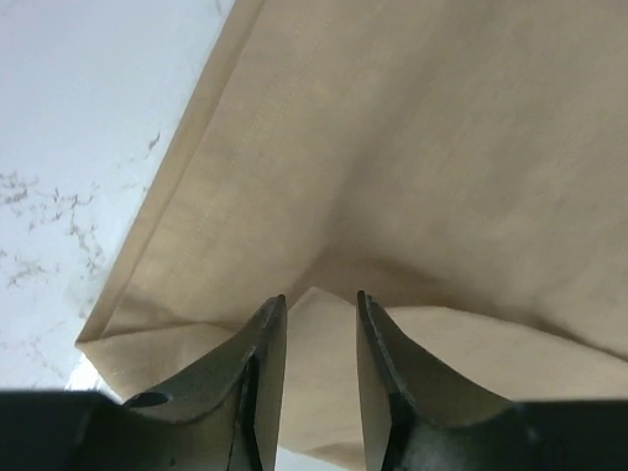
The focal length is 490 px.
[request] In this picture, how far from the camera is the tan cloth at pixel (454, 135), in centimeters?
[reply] Maybe 18.1 cm.
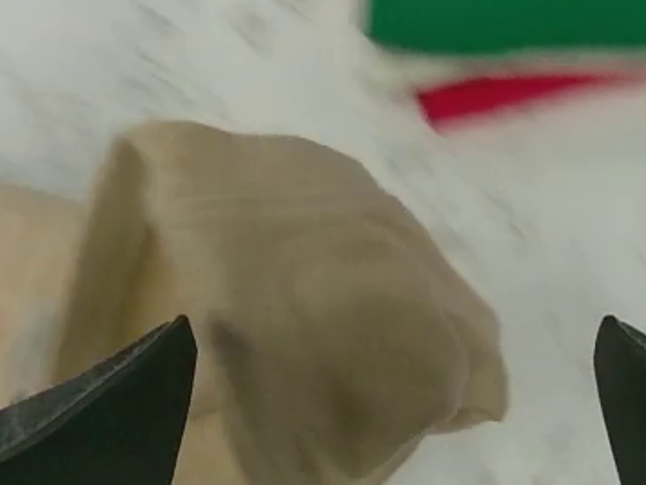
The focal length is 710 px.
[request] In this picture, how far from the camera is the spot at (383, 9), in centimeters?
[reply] Maybe 44.9 cm.
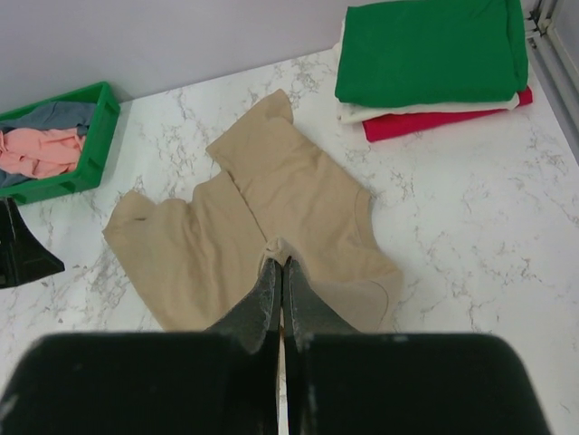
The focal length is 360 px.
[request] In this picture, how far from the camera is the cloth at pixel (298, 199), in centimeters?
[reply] Maybe 52.7 cm.
